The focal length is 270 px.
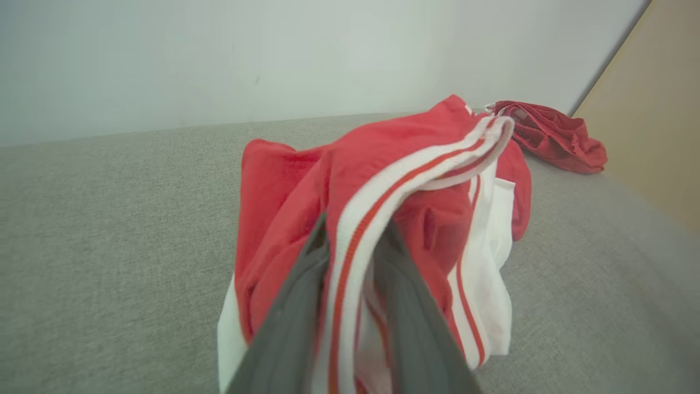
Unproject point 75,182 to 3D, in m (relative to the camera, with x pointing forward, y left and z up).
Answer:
(0.167, 0.183, 0.017)

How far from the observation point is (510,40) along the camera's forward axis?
633mm

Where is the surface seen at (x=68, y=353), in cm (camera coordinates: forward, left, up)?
(10.2, 11.7, -6.1)

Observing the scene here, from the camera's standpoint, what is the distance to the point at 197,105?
400mm

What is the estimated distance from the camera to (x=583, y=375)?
15.2 centimetres

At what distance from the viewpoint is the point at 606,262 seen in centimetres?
23.5

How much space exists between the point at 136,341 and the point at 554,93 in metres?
1.199

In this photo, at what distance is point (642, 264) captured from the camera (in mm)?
250

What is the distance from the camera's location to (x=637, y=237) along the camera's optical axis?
0.283 m

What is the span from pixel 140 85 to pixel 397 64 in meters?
0.437

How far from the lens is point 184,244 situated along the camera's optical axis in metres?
0.149

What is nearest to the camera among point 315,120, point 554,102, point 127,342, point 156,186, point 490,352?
point 127,342

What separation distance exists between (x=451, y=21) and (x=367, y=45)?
0.201 metres

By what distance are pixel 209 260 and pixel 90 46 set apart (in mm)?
359

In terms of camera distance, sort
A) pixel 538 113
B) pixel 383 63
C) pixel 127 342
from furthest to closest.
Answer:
pixel 383 63 → pixel 538 113 → pixel 127 342

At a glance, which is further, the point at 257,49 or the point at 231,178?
the point at 257,49

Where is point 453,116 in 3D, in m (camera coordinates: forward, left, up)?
(0.156, -0.062, 0.055)

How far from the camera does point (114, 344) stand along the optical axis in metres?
0.108

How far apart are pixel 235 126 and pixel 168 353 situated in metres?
0.219

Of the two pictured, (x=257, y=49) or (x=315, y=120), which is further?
(x=257, y=49)

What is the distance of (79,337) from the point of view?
0.349ft

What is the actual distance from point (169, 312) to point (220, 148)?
0.150 metres

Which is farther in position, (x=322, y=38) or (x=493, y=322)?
(x=322, y=38)
